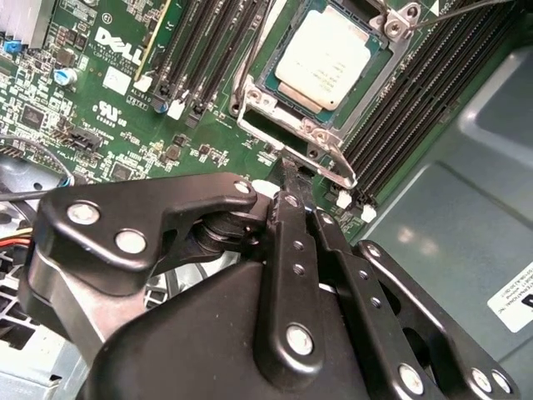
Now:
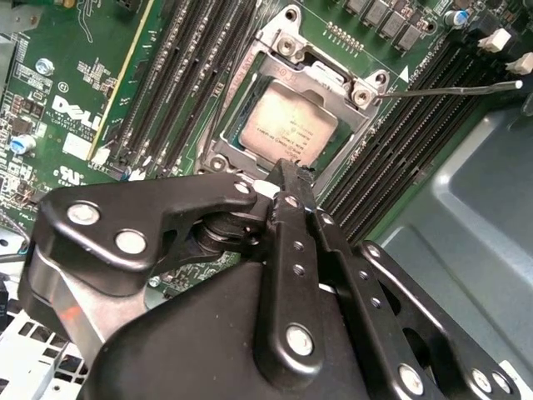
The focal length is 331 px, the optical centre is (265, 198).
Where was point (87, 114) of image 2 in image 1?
[128, 47]
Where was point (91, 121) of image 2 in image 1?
[131, 54]
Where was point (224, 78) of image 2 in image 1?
[262, 11]
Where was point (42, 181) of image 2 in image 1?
[81, 117]
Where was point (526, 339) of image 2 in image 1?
out of view
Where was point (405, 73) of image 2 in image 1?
[436, 7]
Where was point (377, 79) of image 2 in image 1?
[409, 13]
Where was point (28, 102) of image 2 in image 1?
[73, 33]
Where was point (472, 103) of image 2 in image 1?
[500, 37]
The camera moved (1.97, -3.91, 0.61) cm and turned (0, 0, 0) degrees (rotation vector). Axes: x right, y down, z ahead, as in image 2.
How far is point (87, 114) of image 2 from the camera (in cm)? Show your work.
In image 1: (128, 47)
Lens distortion: small
Corrected for the turn = (128, 47) rotated by (0, 0, 0) degrees = (128, 47)
Disparity in y = 47 - 114 = -67 px
Pixels from centre = 47 - 198 = -151 px
Depth = (focal length * move down - pixels from centre * move ahead) / disparity = (331 * (-3.91) - (-151) * 0.61) / (-67) = (-1294.21 - (-92.11)) / (-67) = -1202.1 / (-67) = 17.9 cm
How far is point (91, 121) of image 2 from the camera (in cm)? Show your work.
In image 1: (131, 54)
Lens distortion: small
Corrected for the turn = (131, 54) rotated by (0, 0, 0) degrees = (131, 54)
Disparity in y = 54 - 121 = -67 px
Pixels from centre = 54 - 198 = -144 px
Depth = (focal length * move down - pixels from centre * move ahead) / disparity = (331 * (-3.91) - (-144) * 0.61) / (-67) = (-1294.21 - (-87.84)) / (-67) = -1206.37 / (-67) = 18.0 cm
